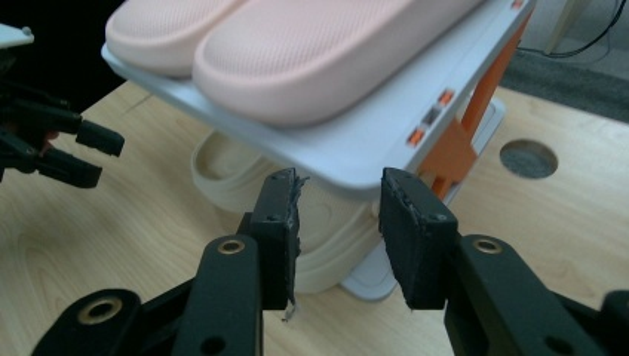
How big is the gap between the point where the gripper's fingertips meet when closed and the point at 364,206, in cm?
12.6

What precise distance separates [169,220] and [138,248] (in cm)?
4.1

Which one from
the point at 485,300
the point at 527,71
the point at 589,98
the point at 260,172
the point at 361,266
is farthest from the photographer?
the point at 527,71

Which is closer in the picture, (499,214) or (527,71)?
(499,214)

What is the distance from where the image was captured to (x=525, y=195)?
29.2 cm

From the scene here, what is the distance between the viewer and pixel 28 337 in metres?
0.30

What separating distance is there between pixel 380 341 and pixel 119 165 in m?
0.37

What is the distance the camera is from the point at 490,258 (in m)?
0.07

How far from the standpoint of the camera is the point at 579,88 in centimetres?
119.2

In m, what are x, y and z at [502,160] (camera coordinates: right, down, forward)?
(0.187, -0.017, 0.318)

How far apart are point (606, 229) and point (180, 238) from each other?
1.262 ft

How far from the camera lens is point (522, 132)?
332 millimetres

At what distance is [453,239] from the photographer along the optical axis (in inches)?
2.85

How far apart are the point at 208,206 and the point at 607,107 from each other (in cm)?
141.0

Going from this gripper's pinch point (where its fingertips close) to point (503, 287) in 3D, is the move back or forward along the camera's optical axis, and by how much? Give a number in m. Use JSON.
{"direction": "back", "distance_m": 0.055}

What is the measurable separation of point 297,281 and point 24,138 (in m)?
0.28

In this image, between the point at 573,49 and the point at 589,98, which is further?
the point at 573,49

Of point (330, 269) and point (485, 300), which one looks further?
point (330, 269)

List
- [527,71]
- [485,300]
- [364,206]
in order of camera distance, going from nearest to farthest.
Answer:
[485,300] → [364,206] → [527,71]

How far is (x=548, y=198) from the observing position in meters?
0.29

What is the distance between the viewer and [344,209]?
26.3 cm

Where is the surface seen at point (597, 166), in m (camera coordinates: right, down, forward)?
(0.262, -0.010, 0.296)

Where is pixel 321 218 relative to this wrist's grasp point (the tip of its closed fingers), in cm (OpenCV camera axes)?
(-0.3, 2.8, 15.6)

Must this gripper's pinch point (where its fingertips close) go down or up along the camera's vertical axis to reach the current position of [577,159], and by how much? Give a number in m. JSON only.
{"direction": "up", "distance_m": 0.024}

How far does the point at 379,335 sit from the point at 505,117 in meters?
0.26

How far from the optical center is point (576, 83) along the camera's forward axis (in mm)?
1207

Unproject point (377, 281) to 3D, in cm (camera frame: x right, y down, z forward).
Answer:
(5.2, 8.4, 26.1)
